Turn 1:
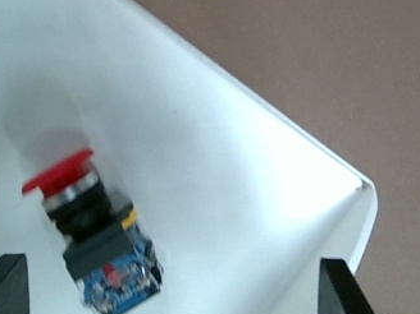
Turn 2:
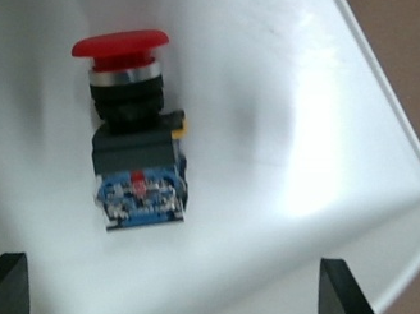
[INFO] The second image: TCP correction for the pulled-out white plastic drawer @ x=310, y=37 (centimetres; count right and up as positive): (5.6, 7.6)
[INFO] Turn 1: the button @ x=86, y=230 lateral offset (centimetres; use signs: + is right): -4.8
